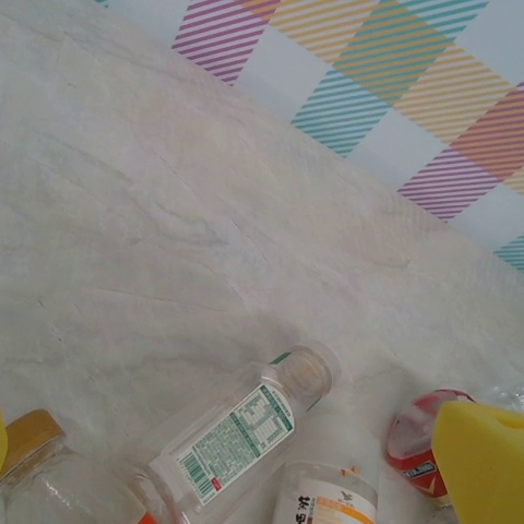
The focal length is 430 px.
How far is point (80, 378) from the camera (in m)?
0.264
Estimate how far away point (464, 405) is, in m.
0.085
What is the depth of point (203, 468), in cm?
20.9
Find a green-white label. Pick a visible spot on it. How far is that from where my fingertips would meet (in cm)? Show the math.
Where the fingertips would meet: at (218, 425), depth ≈ 9.3 cm
Green-white label: at (261, 420), depth ≈ 23.6 cm
Ahead = object depth − fingertip depth = 23.6 − 9.3 = 14.3 cm
Right of the fingertips ≈ 2.5 cm
Down from the fingertips ≈ 5.2 cm
Straight-line distance = √(ahead² + right² + down²) = √(14.3² + 2.5² + 5.2²) = 15.4 cm
